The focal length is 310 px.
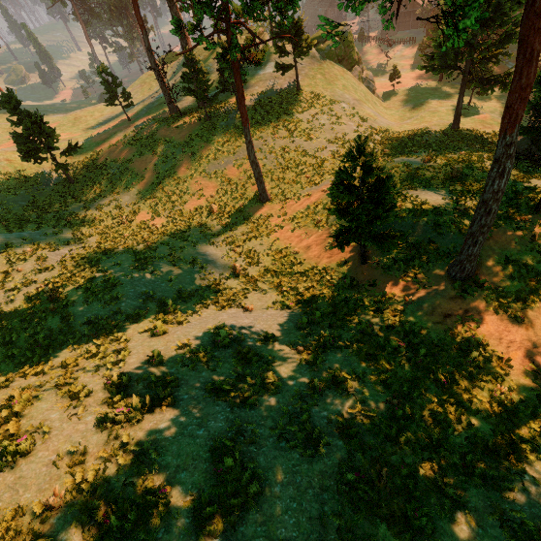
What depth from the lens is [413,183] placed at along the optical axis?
17.9m

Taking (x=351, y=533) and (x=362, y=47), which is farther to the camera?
(x=362, y=47)

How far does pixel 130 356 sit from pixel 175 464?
471 centimetres

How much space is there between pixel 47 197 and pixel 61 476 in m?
30.0

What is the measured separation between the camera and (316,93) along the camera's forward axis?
3485 centimetres

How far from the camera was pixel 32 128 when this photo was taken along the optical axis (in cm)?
2528

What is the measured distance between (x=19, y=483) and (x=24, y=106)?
290 ft

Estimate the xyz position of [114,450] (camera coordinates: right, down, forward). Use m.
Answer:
(-3.35, 3.85, 6.59)

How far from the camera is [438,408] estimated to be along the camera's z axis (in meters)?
8.88

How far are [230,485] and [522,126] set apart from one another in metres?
29.0

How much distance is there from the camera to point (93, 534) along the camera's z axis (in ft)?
17.7

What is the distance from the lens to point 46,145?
25833 millimetres

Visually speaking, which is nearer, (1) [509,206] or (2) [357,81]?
(1) [509,206]

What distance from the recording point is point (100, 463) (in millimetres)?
6376

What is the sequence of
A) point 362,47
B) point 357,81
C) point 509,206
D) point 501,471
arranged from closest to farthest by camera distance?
point 501,471
point 509,206
point 357,81
point 362,47

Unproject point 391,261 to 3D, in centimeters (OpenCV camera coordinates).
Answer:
(549, -44, 1445)

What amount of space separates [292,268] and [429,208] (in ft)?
24.0

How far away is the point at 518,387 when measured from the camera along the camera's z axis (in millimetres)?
9563

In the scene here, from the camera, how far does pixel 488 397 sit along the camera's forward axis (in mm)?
9318

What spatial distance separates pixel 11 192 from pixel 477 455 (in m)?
36.7

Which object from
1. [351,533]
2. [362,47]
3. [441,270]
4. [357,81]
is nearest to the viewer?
[351,533]

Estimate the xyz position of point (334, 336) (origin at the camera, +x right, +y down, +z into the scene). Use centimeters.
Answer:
(232, 244, 1165)
